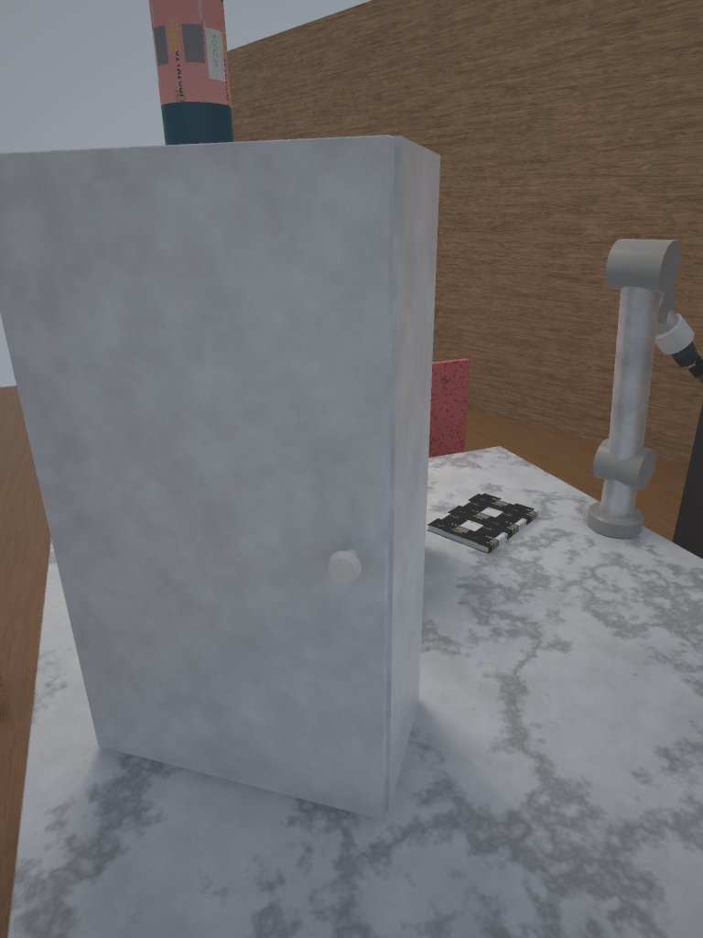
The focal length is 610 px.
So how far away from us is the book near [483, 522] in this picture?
122 cm
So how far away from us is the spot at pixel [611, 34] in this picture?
296 cm
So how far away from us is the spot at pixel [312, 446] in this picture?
50 cm
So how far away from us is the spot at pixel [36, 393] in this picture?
56 cm
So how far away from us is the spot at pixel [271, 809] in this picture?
66 cm
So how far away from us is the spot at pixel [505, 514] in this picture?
125 cm
